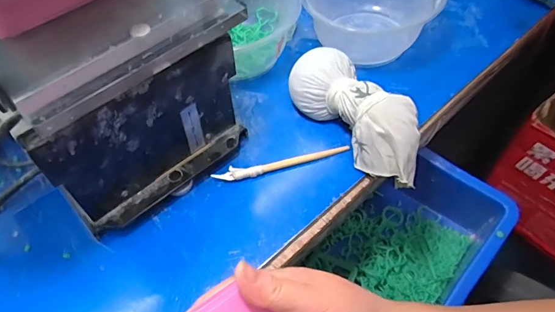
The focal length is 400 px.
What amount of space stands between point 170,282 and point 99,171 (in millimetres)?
98

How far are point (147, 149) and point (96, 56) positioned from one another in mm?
100

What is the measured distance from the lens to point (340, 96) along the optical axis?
1.145ft

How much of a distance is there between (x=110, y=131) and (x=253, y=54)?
0.642 feet

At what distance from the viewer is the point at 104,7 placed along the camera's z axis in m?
0.246

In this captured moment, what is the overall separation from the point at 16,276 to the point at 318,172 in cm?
25.8

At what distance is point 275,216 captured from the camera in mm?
323

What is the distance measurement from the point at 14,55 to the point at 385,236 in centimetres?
38.5

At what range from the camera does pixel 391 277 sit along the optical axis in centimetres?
42.9

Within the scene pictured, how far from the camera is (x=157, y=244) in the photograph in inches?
12.35

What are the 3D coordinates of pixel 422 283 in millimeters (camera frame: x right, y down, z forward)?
(153, 135, 427)

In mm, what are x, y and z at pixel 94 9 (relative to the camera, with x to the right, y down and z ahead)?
(-112, -90, 244)

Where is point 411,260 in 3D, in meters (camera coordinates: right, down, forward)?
(0.144, 0.114, 0.436)

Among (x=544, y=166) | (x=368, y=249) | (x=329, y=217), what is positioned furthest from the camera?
(x=544, y=166)

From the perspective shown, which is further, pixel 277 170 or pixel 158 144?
pixel 277 170

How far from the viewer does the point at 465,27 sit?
1.516 feet

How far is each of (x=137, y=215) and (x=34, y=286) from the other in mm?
93

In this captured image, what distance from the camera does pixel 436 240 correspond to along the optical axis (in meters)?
0.453

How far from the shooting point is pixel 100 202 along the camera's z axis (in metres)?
0.303

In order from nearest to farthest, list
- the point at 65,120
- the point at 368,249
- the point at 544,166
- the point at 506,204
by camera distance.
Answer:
the point at 65,120, the point at 506,204, the point at 368,249, the point at 544,166

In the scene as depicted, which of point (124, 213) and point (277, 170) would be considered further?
point (277, 170)

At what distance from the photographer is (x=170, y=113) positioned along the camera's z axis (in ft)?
0.979

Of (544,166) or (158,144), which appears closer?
(158,144)
